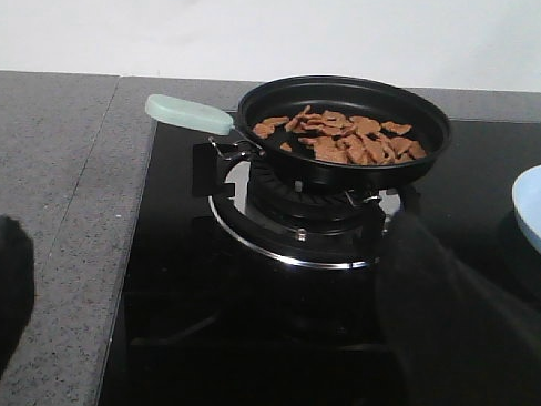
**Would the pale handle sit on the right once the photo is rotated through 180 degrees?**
yes

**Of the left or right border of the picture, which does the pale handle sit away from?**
right

